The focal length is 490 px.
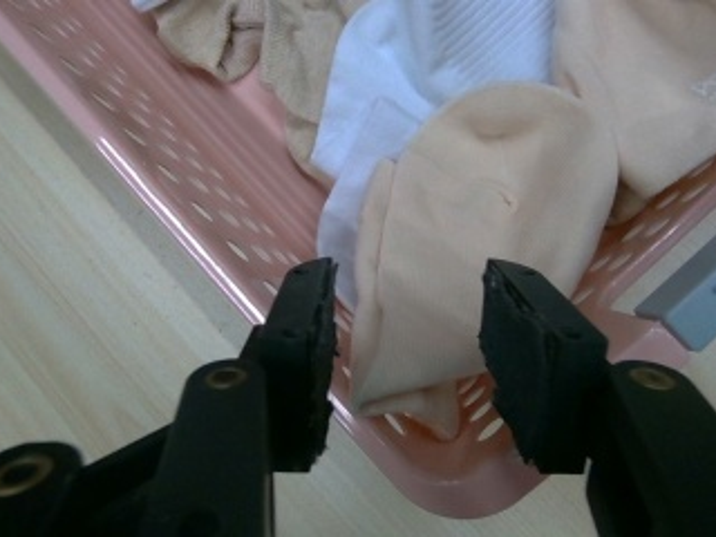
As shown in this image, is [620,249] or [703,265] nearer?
[703,265]

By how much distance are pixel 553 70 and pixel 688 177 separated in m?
0.06

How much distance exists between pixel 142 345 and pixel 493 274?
16.7 cm

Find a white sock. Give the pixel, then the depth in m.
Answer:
[419, 90], 0.171 m

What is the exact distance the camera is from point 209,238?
0.12 m

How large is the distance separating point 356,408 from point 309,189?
0.10 metres

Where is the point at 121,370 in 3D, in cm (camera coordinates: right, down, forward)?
(-10.1, 4.4, 20.9)

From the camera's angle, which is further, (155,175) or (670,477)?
(155,175)

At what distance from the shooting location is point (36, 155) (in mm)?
220

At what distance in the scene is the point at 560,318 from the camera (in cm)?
7.5

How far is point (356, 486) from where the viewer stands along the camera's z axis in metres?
0.19

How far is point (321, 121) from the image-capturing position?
180mm

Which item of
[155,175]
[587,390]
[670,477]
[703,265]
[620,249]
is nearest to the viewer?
[670,477]

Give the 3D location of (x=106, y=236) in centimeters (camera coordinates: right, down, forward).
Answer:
(-11.0, -1.4, 21.3)

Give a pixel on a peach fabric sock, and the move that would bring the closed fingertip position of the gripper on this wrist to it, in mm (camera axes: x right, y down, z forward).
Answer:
(475, 240), offset (20, -14, 14)

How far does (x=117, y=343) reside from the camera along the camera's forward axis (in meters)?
0.21

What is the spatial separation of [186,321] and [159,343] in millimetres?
15

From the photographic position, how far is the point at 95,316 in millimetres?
212

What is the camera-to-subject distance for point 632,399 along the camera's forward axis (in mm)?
63
